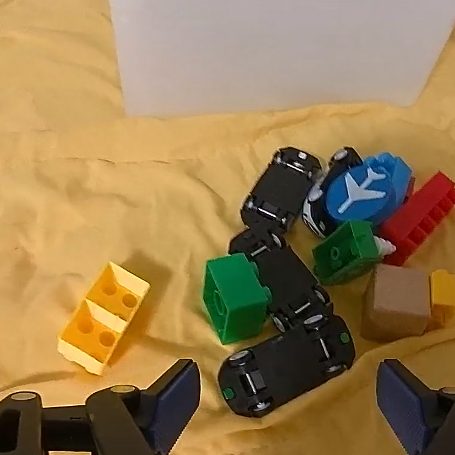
[request] If the brown cube located at (397, 294) were shoved to the right across the picture, would it head toward the edge or the middle?
[reply] The edge.
[request] Which way should the yellow cloth located at (6, 176) slide to reach the farther side edge of the photo, right or left?
[reply] Right.
